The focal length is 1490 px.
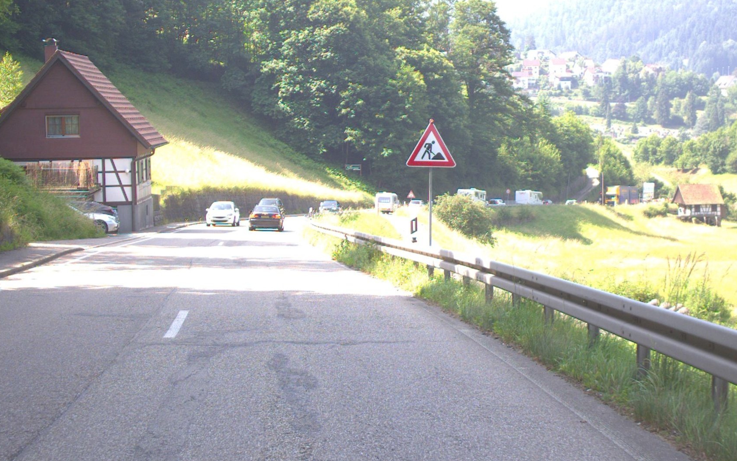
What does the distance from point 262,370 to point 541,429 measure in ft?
12.7

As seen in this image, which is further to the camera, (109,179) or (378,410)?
(109,179)

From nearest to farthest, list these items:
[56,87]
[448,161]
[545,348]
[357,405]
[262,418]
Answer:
[262,418], [357,405], [545,348], [448,161], [56,87]

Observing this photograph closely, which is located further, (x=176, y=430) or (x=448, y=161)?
(x=448, y=161)

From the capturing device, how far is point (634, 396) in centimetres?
1084

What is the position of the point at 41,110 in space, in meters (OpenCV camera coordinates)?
(-15.26, -5.54, 69.32)

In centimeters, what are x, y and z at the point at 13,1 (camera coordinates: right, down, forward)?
(-886, -567, 3706)

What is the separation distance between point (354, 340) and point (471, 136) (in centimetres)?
961

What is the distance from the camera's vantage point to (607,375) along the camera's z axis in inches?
468

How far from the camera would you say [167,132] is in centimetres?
7467

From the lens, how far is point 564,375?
13.0 metres

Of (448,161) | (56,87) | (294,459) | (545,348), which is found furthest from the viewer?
(56,87)

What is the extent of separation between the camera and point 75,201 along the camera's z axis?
58178 millimetres

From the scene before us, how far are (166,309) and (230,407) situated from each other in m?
9.53

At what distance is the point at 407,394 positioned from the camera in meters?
11.6

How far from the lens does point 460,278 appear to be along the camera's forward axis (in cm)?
2219

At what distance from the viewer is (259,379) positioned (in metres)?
12.5

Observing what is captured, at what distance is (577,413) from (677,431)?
1.19 m

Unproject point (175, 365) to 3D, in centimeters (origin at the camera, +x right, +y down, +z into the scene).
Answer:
(-175, 121, 1356)

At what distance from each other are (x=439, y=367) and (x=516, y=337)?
7.78 feet

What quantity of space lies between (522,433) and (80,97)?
61.9 metres

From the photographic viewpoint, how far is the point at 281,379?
12.5 meters

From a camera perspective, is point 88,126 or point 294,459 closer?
point 294,459
